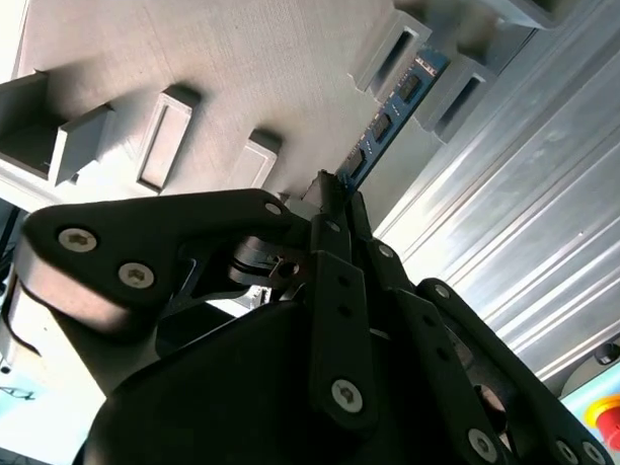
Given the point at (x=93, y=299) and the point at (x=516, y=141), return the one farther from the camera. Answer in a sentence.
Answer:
Measured from the camera, the farther of the point at (x=93, y=299) and the point at (x=516, y=141) is the point at (x=516, y=141).
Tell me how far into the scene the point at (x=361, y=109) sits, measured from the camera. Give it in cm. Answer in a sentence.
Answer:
The camera is separated from the point at (x=361, y=109) by 20.3 centimetres.
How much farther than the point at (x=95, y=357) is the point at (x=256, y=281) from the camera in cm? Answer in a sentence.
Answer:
Along the depth axis, the point at (x=256, y=281) lies beyond the point at (x=95, y=357) by 4.5 centimetres.
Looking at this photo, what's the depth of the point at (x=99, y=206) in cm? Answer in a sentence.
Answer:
In this image, the depth of the point at (x=99, y=206) is roughly 8.6 centimetres.
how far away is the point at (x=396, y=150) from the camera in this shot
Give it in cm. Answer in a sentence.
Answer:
The z-distance from the camera to the point at (x=396, y=150) is 21.3 centimetres.
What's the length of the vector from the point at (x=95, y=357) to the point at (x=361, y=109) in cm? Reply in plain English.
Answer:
Straight-line distance, the point at (x=95, y=357) to the point at (x=361, y=109): 17.0 centimetres.
